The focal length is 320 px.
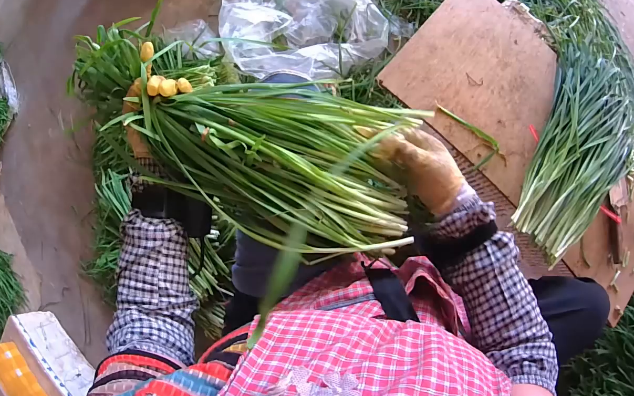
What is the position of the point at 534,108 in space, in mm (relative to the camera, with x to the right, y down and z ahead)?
(414, -156, 491)

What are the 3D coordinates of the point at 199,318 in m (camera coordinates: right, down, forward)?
(-0.308, 0.332, 0.785)

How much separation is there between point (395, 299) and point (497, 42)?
1.673ft

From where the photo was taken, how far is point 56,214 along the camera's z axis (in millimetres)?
914

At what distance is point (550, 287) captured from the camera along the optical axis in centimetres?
43.6

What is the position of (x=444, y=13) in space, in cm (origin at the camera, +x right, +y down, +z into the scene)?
(24.4, -33.5, 49.6)

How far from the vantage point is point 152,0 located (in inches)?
39.19

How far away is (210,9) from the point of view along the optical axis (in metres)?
0.95

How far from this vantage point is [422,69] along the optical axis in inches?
19.28

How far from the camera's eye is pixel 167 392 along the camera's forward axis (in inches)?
7.22

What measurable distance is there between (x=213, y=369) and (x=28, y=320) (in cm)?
109.7

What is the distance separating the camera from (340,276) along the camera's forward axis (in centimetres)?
43.1

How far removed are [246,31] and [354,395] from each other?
0.82 m

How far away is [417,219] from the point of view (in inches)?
16.77

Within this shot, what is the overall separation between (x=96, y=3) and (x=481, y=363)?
1748 mm

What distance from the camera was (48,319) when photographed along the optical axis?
0.83m
